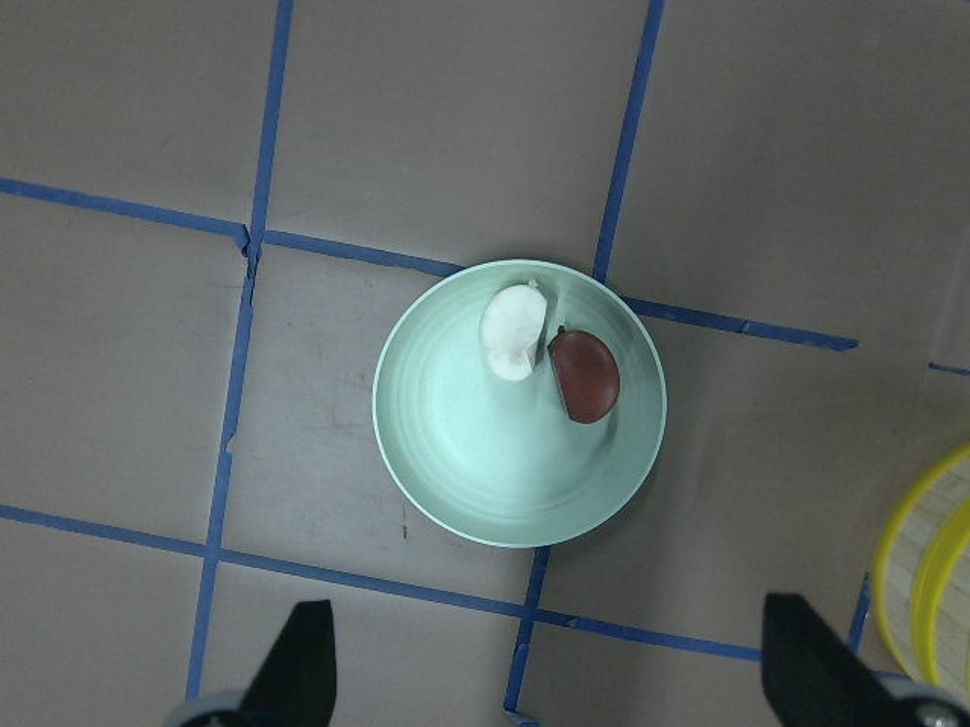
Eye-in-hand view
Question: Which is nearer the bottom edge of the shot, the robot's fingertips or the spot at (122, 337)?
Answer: the robot's fingertips

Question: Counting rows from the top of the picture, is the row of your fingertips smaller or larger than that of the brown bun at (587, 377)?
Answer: larger

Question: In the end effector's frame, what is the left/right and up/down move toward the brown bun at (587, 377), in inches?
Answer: right: 1.9 in; up: 0.6 in

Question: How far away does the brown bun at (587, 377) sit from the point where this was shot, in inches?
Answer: 18.1 in

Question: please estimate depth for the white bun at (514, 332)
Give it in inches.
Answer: 18.0 in

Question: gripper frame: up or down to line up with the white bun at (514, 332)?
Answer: up

